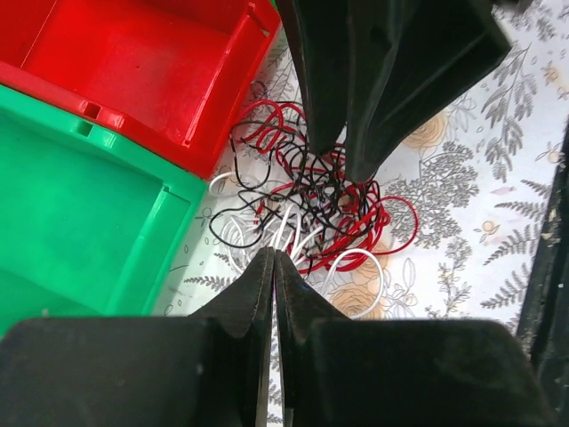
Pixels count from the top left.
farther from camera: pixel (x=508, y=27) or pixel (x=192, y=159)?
Pixel (x=508, y=27)
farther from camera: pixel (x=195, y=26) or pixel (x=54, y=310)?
Pixel (x=195, y=26)
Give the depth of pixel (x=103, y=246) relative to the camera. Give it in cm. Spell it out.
Twenty-four centimetres
